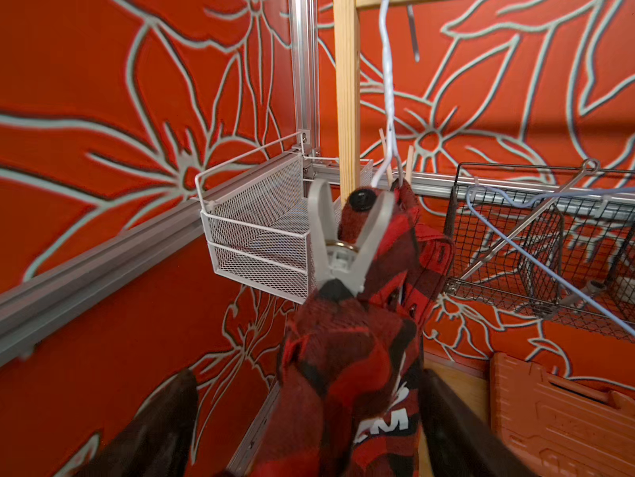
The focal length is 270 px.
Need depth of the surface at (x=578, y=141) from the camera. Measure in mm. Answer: Approximately 383 millimetres.
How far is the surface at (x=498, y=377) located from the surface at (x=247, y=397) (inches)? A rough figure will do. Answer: Close to 19 inches.
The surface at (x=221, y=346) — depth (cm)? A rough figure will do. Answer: Its depth is about 43 centimetres.
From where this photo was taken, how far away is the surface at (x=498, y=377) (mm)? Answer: Its depth is about 532 millimetres.
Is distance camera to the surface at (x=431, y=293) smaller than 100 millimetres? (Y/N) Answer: N
